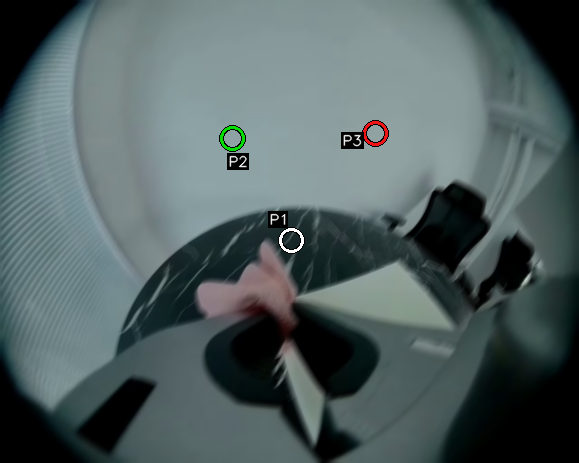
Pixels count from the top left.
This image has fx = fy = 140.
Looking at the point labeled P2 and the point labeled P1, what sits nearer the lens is the point labeled P1.
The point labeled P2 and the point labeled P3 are 0.709 m apart.
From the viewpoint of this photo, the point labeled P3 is 0.547 m away.
